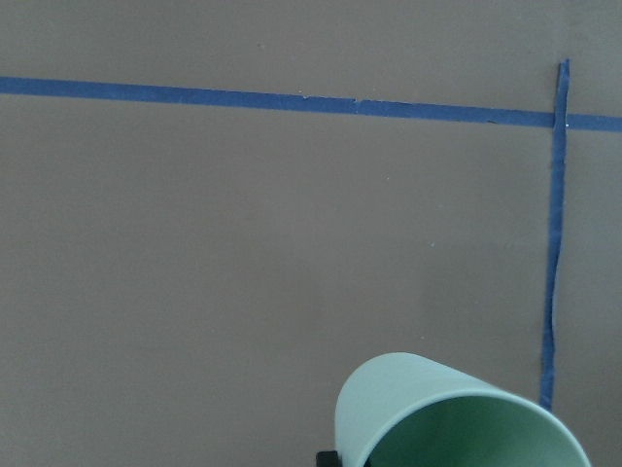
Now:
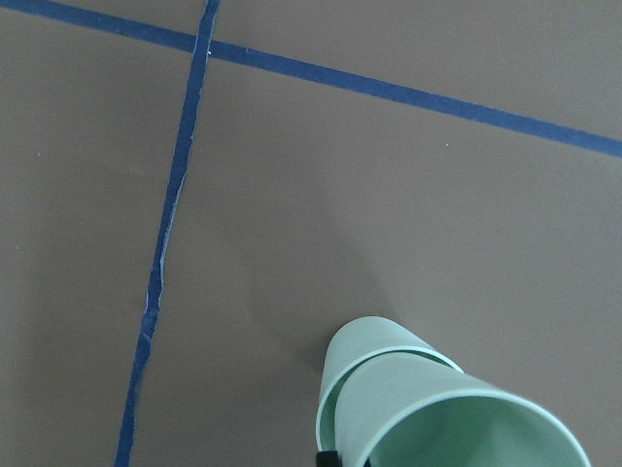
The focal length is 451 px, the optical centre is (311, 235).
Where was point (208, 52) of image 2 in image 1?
[566, 124]
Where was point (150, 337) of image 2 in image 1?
[549, 398]
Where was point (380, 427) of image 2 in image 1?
moved
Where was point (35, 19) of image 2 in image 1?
[413, 122]
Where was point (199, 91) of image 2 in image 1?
[564, 161]
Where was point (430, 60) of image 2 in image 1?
out of view
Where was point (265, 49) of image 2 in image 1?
[614, 114]
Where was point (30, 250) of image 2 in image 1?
[431, 336]
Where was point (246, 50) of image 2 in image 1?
[598, 117]
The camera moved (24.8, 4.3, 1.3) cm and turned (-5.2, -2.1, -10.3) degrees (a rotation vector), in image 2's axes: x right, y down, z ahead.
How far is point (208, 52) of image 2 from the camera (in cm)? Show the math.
In image 1: (566, 124)
Lens distortion: small
Without the rotation = (566, 124) rotated by (5.2, 2.1, 10.3) degrees = (615, 128)
Parallax in x = 615 - 208 = 407 px
Pixels from centre = 615 - 311 = 304 px
Depth = (focal length × move right - pixels from centre × move ahead) / parallax = (451 × 24.8 - 304 × 1.3) / 407 = (11184.8 - 395.2) / 407 = 10789.6 / 407 = 26.5 cm
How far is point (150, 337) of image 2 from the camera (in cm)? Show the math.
In image 1: (549, 398)
Lens distortion: small
Without the rotation = (549, 398) rotated by (5.2, 2.1, 10.3) degrees = (533, 396)
Parallax in x = 533 - 150 = 383 px
Pixels from centre = 533 - 311 = 222 px
Depth = (focal length × move right - pixels from centre × move ahead) / parallax = (451 × 24.8 - 222 × 1.3) / 383 = (11184.8 - 288.6) / 383 = 10896.2 / 383 = 28.4 cm
